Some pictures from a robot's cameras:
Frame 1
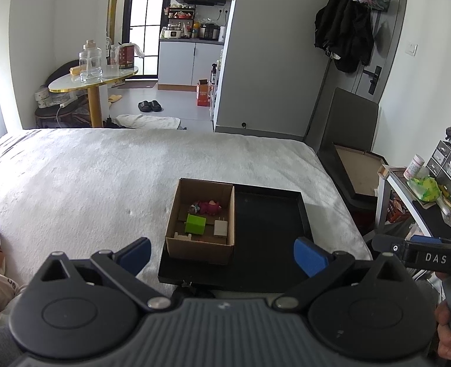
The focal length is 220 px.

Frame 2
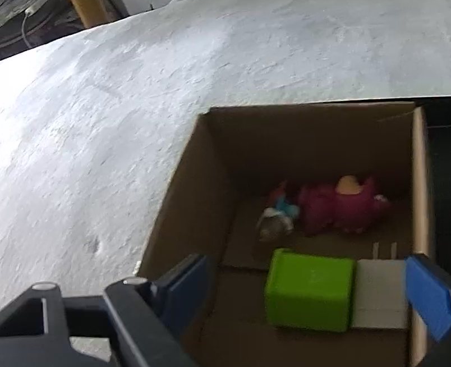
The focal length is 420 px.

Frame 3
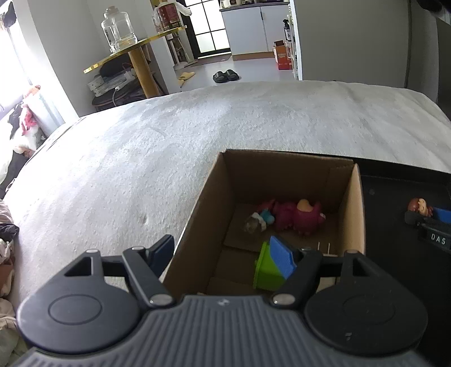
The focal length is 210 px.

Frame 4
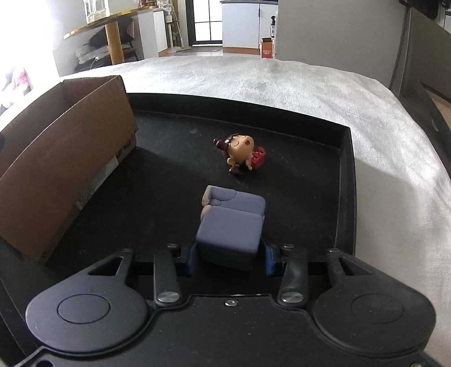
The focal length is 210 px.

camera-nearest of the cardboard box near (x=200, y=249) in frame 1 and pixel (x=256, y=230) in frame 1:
the cardboard box near (x=200, y=249) in frame 1
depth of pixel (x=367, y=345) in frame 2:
24.5 centimeters
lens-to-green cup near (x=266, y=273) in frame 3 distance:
18.7 centimeters
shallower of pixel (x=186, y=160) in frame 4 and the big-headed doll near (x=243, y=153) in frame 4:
the big-headed doll near (x=243, y=153) in frame 4
